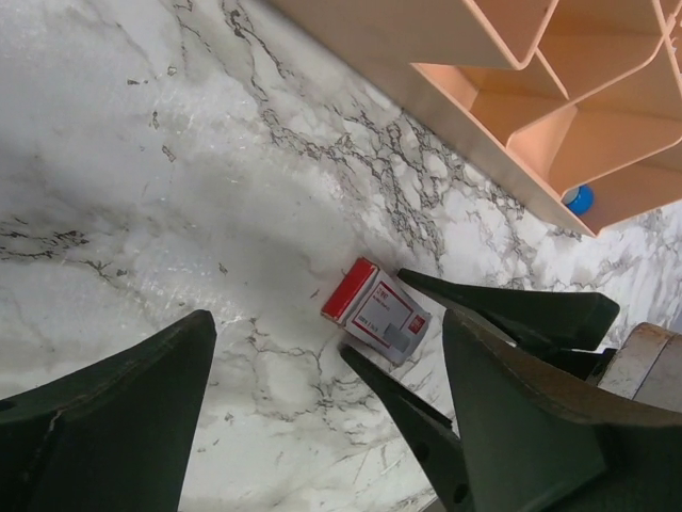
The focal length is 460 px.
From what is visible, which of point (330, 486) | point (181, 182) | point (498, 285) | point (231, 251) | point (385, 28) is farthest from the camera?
point (498, 285)

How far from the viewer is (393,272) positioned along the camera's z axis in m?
0.271

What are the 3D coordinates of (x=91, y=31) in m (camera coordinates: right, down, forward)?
(-0.076, -0.069, 0.142)

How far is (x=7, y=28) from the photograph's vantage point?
13.0 centimetres

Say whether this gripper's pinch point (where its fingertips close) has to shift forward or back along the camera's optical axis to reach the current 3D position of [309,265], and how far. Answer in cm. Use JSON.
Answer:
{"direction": "forward", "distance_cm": 8.0}

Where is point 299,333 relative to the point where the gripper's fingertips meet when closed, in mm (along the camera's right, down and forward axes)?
(-17, 20, 92)

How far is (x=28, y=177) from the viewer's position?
0.145 meters

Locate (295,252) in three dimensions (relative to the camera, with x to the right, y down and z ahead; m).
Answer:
(-0.021, -0.002, 0.221)

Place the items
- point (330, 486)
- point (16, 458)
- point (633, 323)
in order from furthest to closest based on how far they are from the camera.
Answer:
point (633, 323) > point (330, 486) > point (16, 458)

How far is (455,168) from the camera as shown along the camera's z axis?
0.899 ft

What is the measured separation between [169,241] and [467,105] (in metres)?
0.164

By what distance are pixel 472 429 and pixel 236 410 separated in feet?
0.493

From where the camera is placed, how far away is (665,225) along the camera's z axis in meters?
0.578

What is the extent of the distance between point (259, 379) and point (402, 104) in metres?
0.154

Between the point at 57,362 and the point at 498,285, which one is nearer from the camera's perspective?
the point at 57,362

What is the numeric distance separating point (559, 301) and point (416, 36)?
11.7 cm

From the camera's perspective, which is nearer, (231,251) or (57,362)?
(57,362)

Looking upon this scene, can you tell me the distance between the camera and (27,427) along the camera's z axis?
0.062 m

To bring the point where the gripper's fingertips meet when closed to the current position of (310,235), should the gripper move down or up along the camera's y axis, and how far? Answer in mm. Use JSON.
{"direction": "up", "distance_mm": 31}

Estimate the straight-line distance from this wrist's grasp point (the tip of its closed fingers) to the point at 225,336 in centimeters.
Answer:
8.1

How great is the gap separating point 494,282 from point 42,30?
30.8 cm

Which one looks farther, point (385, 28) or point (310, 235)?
point (310, 235)

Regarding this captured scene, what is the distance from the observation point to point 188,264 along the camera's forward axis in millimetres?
188

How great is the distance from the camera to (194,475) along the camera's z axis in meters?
0.230

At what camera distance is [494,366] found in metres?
0.096

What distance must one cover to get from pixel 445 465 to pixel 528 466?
0.115 meters

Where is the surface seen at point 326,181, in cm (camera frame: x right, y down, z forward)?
(-0.7, -3.5, 21.7)
